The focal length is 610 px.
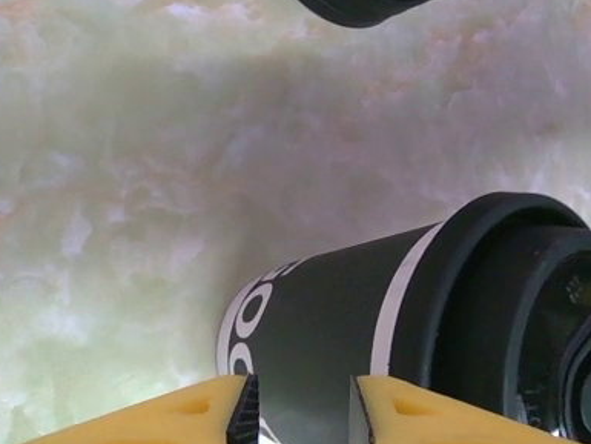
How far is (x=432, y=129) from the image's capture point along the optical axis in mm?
295

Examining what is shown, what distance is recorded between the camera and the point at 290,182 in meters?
0.243

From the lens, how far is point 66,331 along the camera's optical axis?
0.623 ft

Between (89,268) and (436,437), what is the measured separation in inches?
5.88

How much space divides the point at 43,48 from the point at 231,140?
73 millimetres

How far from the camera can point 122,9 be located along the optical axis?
0.684 ft

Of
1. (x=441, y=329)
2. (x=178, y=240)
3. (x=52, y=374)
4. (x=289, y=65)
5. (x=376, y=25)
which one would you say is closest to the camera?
(x=441, y=329)

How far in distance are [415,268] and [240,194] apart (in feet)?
0.366

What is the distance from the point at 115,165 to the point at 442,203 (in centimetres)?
16.1

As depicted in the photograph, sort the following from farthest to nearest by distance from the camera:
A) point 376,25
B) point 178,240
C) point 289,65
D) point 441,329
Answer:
point 376,25 > point 289,65 > point 178,240 > point 441,329

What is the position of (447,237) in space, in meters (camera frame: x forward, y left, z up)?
(0.130, -0.033, -0.003)

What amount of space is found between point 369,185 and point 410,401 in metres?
0.191

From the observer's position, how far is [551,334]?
5.07 inches

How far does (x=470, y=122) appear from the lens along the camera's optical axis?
31.3 centimetres

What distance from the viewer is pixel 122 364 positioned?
19.9 centimetres

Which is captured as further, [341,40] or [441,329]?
[341,40]

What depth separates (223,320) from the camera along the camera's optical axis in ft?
0.711

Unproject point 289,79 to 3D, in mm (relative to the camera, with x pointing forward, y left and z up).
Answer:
(248, 3, 60)

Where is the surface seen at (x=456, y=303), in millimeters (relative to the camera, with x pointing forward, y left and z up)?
(123, -33, -16)

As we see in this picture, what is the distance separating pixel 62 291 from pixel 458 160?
7.87 inches

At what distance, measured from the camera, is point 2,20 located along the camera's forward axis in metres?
0.185

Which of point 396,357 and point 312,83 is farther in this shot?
point 312,83
